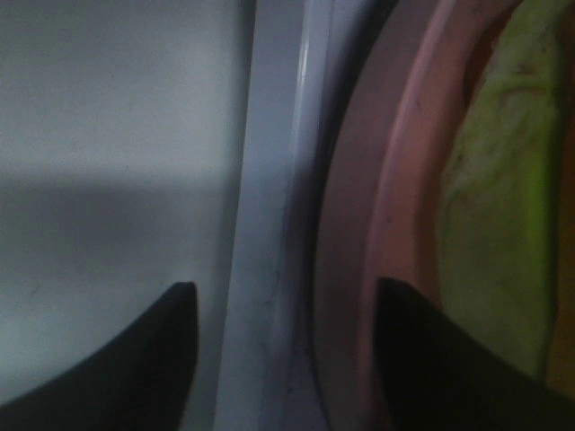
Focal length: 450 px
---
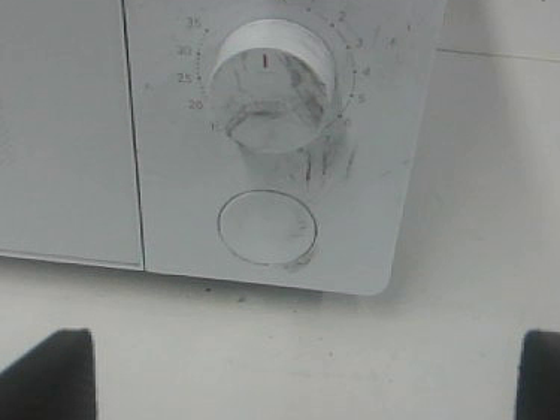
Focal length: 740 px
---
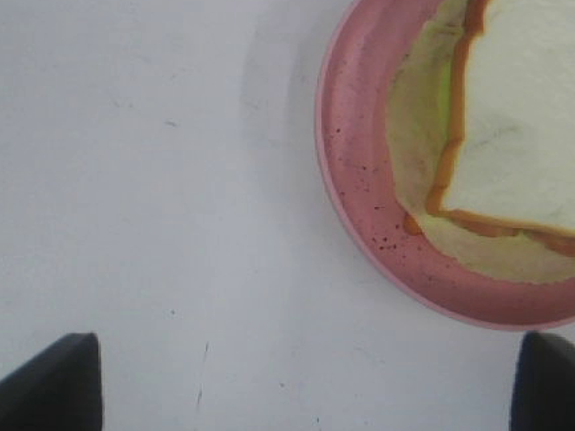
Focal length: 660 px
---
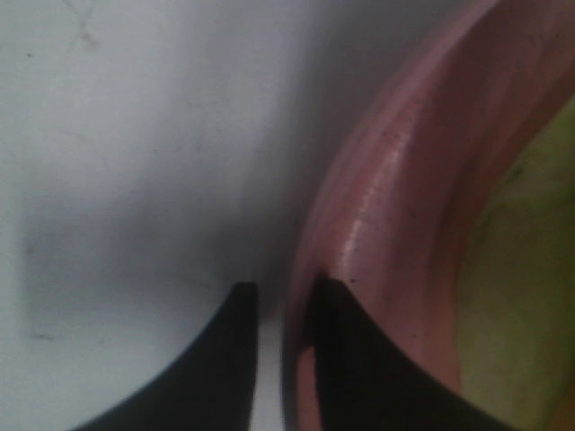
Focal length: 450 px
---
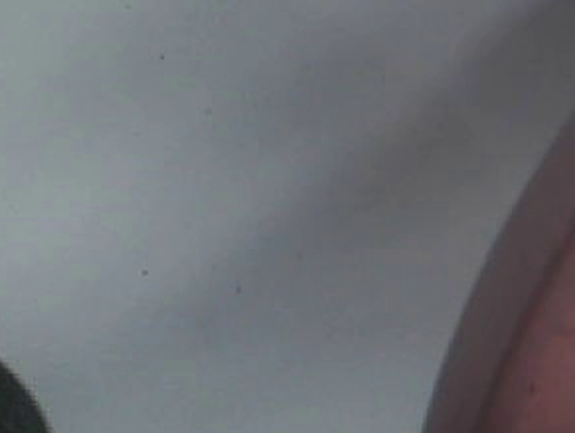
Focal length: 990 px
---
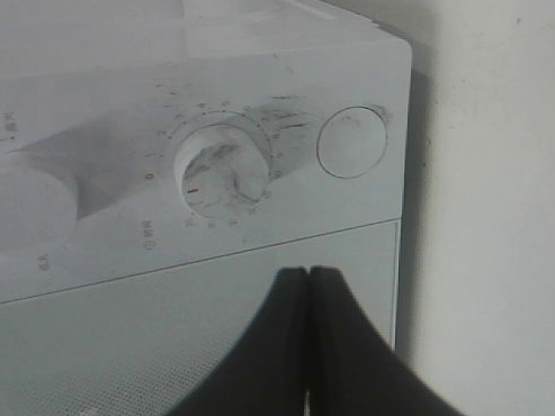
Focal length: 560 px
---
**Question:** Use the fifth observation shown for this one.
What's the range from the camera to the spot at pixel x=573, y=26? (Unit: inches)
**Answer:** 9.3in.

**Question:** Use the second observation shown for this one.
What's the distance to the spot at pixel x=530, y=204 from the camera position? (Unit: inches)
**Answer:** 14.3in.

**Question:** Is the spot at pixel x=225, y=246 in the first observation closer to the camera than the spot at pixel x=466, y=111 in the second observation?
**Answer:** Yes.

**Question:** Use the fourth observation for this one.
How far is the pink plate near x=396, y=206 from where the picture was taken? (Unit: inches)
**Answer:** 4.6in.

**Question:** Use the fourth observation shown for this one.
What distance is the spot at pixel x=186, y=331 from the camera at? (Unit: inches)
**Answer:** 5.1in.

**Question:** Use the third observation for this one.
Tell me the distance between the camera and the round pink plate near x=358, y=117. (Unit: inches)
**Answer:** 14.1in.

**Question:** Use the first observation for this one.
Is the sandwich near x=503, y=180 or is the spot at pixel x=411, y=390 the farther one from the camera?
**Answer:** The sandwich near x=503, y=180.

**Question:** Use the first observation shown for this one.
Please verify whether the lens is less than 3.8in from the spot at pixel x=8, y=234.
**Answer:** No.

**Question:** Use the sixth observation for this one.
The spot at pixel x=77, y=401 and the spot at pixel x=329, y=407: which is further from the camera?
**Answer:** The spot at pixel x=77, y=401.

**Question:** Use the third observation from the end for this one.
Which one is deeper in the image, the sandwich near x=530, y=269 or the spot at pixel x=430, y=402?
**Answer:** The sandwich near x=530, y=269.

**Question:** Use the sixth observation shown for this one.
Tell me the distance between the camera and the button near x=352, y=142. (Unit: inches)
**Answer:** 10.1in.

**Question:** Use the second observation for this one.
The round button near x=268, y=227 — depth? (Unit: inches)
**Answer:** 10.6in.

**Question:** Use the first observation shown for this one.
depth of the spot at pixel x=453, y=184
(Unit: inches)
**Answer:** 5.2in.

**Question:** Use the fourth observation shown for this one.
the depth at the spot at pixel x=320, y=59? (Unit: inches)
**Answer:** 4.5in.

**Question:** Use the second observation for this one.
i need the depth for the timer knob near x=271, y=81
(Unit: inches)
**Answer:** 8.3in.

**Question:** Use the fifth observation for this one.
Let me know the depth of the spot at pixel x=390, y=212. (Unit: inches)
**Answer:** 9.5in.

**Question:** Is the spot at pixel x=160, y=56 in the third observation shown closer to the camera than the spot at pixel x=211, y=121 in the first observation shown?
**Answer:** No.

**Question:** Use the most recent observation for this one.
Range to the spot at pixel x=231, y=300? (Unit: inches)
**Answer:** 10.9in.

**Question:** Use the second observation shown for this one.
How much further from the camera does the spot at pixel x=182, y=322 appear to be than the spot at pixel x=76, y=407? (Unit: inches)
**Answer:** 7.3in.

